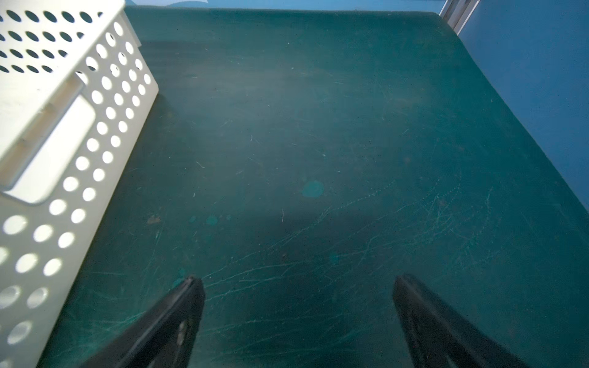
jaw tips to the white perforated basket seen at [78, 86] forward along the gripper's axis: 3.0 inches
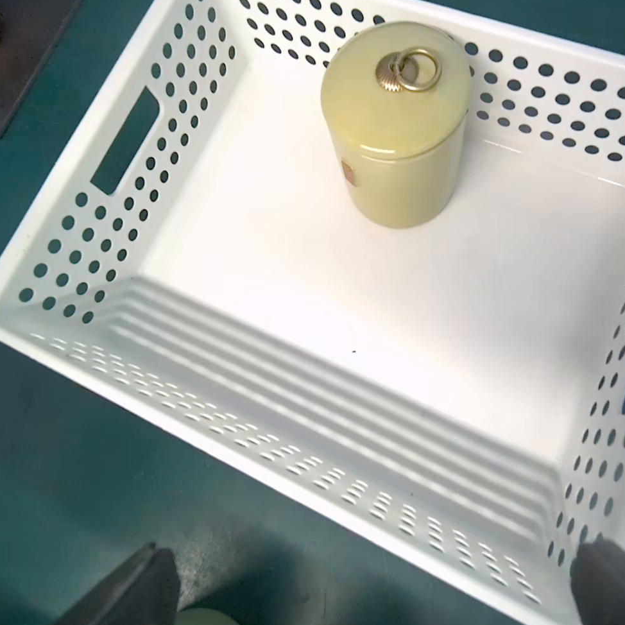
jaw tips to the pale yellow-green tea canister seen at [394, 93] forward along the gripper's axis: 7.4 inches
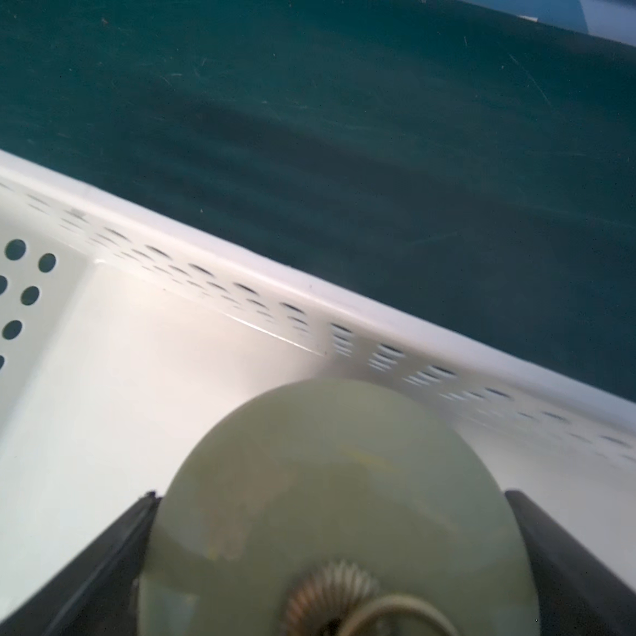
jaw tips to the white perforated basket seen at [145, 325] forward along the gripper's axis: 3.5 inches
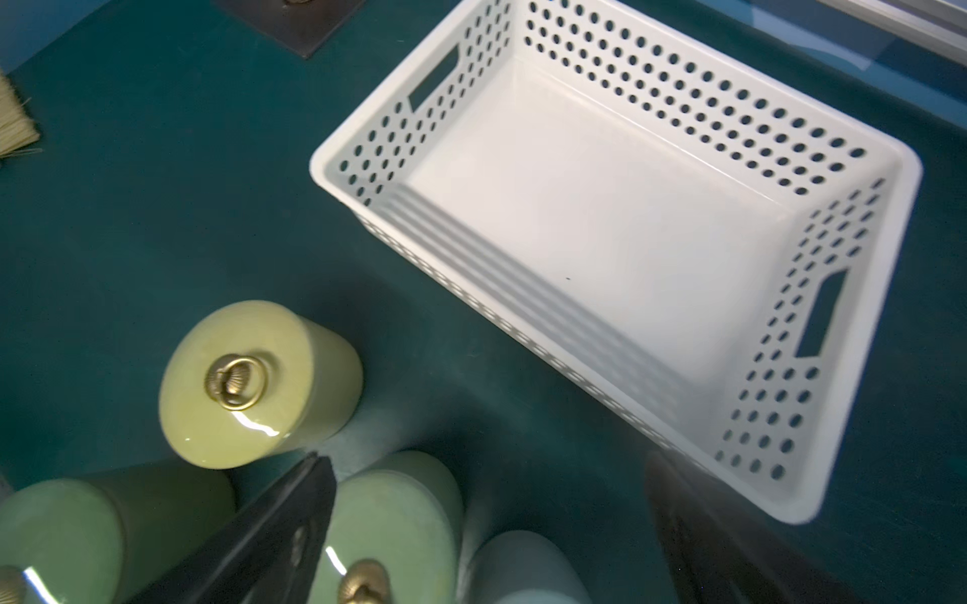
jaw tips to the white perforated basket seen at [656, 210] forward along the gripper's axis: 9.8 inches
